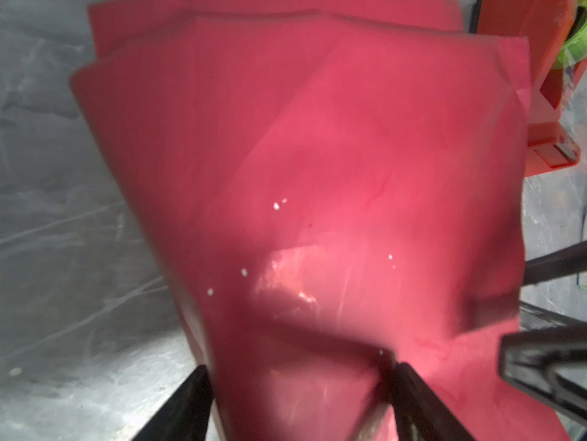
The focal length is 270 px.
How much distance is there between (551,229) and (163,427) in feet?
1.390

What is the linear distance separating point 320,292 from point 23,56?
138 mm

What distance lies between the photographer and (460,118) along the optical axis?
84mm

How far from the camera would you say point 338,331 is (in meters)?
0.077

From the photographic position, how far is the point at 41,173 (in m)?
0.109

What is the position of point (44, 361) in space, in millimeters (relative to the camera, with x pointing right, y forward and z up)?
(-97, 108, -52)

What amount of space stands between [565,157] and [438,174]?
17.7 centimetres

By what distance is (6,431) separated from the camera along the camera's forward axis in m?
0.103

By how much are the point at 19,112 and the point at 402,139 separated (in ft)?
0.456

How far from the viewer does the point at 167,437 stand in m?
0.063

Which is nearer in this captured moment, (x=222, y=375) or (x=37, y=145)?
(x=222, y=375)

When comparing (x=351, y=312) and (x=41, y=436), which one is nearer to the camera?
(x=351, y=312)

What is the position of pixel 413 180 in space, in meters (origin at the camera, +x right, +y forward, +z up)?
(0.036, 0.078, 0.011)

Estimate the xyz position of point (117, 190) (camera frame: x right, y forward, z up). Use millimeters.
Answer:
(-75, 119, 12)

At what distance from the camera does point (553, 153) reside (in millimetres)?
176

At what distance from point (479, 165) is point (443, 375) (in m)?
0.075

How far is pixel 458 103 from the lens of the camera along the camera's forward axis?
0.275 feet

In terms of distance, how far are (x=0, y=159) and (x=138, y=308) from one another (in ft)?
0.237

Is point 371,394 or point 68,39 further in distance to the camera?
point 68,39

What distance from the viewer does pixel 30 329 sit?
0.106m

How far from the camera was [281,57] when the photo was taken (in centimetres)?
6.1
